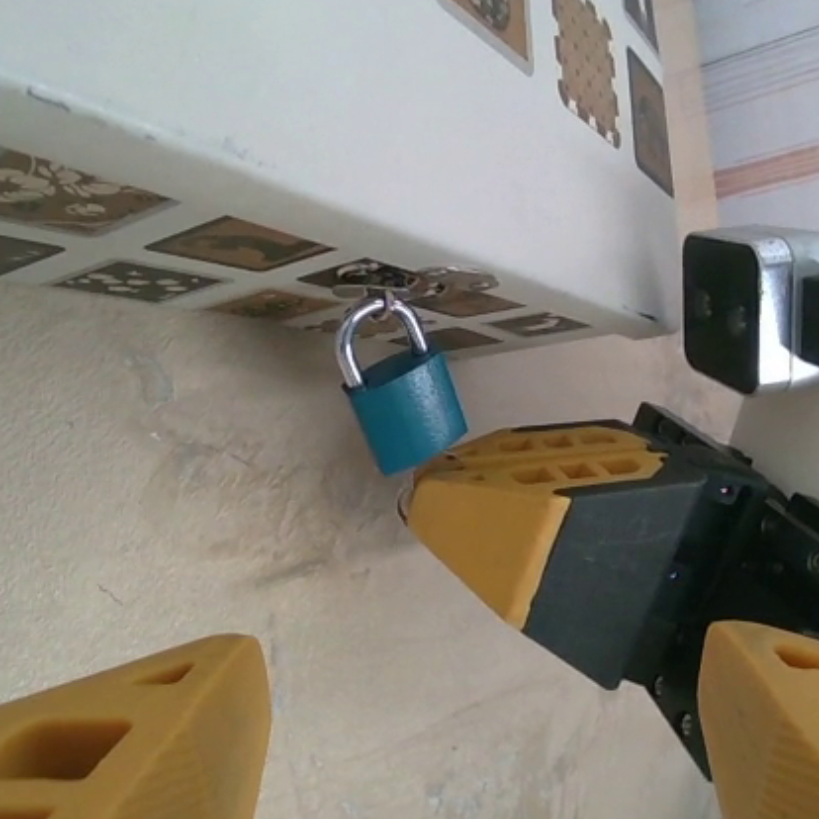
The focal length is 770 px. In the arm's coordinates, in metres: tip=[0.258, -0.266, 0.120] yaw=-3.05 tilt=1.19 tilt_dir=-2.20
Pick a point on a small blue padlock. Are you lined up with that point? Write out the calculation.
Small blue padlock: at (406, 404)
Where the gripper would land if lowered straight down: (8, 645)
Offset right in the image ≈ 0.052 m
Offset up in the image ≈ 0.053 m
Image right, in the arm's axes = (cos(yaw), sin(yaw)) = (cos(-3.05), sin(-3.05)) = (-0.996, -0.091)
Image up, in the arm's axes = (-sin(yaw), cos(yaw)) = (0.091, -0.996)
Move = offset right · image right + offset up · image up = 0.052 · (-0.996, -0.091) + 0.053 · (0.091, -0.996) = (-0.047, -0.058) m
New position = tip + move = (0.258, -0.266) + (-0.047, -0.058) = (0.211, -0.324) m
Length of the move = √((-0.047)² + (-0.058)²) = 0.075 m
Lined up (within 0.02 m)? 0.075 ≥ 0.02, so no
